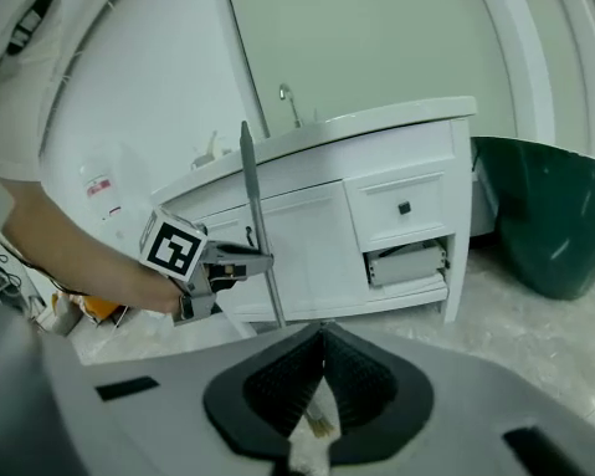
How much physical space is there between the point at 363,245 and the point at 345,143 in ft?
0.920

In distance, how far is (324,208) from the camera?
19.58 inches

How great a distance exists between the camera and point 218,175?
487mm

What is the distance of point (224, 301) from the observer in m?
0.794

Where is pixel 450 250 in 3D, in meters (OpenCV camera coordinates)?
(0.478, 0.043, 0.476)

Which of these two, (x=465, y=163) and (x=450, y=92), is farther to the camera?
(x=450, y=92)

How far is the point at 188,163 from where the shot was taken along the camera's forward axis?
1.062 metres

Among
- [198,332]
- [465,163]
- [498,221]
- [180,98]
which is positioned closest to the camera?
[465,163]

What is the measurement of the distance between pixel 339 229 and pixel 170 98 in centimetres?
128.1

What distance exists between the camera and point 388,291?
0.610 meters

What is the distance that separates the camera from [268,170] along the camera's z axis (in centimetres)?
48.1

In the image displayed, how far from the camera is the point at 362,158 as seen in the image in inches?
16.16

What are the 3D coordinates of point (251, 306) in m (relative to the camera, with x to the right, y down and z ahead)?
(-0.196, 0.285, 0.764)

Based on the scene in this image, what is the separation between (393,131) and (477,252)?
1.012 meters

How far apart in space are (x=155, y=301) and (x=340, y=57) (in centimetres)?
121.0

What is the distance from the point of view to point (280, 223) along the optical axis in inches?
21.66
